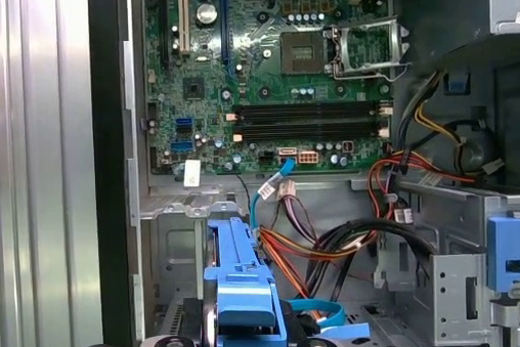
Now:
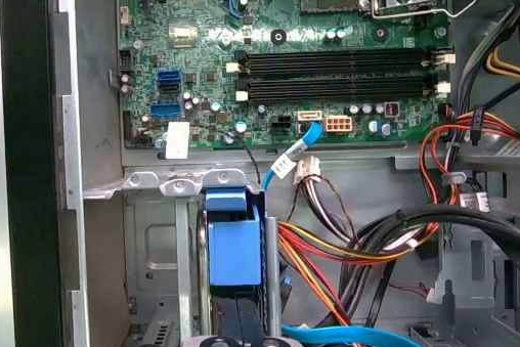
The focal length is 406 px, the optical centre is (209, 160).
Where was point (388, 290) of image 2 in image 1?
[347, 279]
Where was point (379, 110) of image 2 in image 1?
[338, 147]
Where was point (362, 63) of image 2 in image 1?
[326, 113]
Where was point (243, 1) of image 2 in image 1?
[238, 66]
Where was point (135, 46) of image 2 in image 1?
[159, 98]
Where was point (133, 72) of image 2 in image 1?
[157, 118]
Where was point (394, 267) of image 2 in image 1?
[351, 262]
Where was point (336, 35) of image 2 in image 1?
[307, 91]
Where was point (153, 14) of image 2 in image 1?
[172, 75]
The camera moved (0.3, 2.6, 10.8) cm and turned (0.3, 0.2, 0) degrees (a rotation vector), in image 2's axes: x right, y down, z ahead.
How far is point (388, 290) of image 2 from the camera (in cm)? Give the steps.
Match in image 1: (347, 279)
Lens distortion: small
Without the rotation = (347, 279) rotated by (-0.3, -0.2, 0) degrees = (346, 281)
Disparity in x = 346 − 388 = -42 px
Pixels from centre = 346 − 209 = 137 px
Depth = (focal length × move right − pixels from centre × move ahead) / disparity = (406 × 0.3 − 137 × 10.8) / (-42) = (121.8 − 1479.6) / (-42) = -1357.8 / (-42) = 32.3 cm
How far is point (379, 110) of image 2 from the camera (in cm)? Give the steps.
Match in image 1: (338, 147)
Lens distortion: small
Without the rotation = (338, 147) rotated by (-0.3, -0.2, 0) degrees = (336, 149)
Disparity in x = 336 − 379 = -43 px
Pixels from centre = 336 − 209 = 127 px
Depth = (focal length × move right − pixels from centre × move ahead) / disparity = (406 × 0.3 − 127 × 10.8) / (-43) = (121.8 − 1371.6) / (-43) = -1249.8 / (-43) = 29.1 cm
